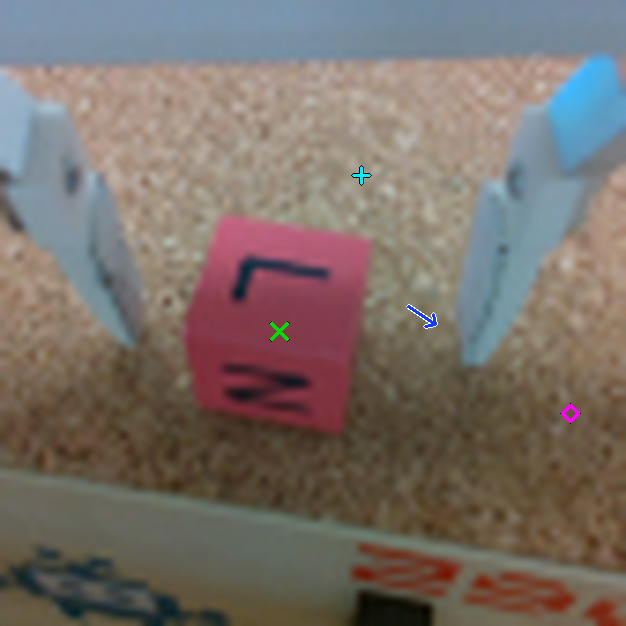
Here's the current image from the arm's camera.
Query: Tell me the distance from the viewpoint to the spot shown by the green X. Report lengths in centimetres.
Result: 16.1
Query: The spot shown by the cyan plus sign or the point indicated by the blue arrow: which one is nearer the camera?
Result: point indicated by the blue arrow
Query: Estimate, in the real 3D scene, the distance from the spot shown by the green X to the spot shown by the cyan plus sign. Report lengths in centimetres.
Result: 9.3
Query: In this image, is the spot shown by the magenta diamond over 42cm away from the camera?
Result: No.
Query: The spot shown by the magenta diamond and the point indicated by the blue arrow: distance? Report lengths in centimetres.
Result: 4.0
